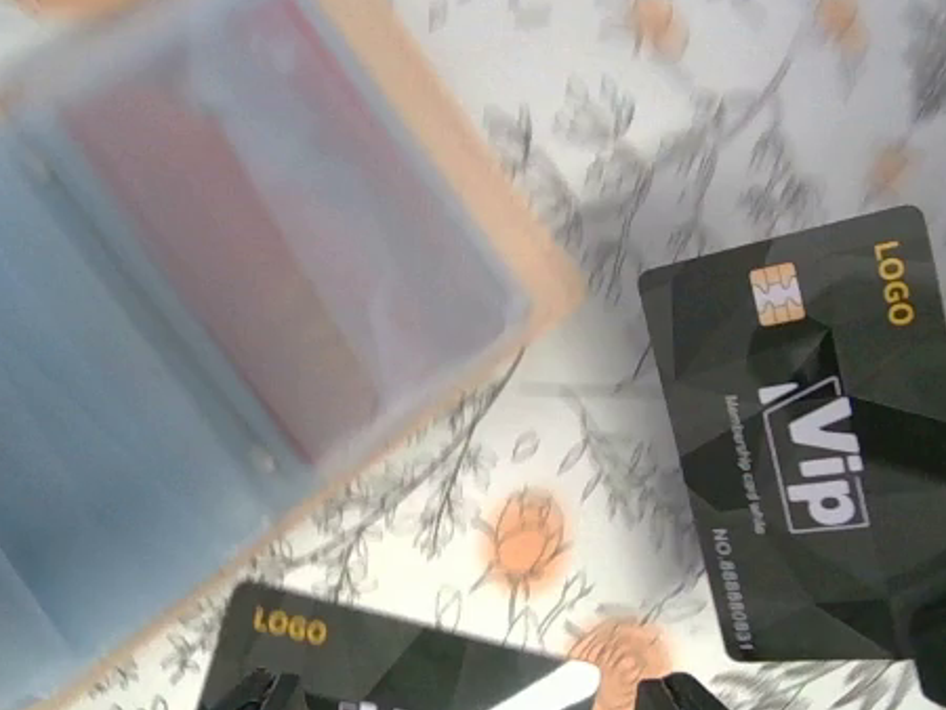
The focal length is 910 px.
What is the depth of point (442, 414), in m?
0.20
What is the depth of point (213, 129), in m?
0.19
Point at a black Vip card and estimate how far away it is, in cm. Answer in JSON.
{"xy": [797, 324], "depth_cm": 17.4}
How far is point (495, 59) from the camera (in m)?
0.21
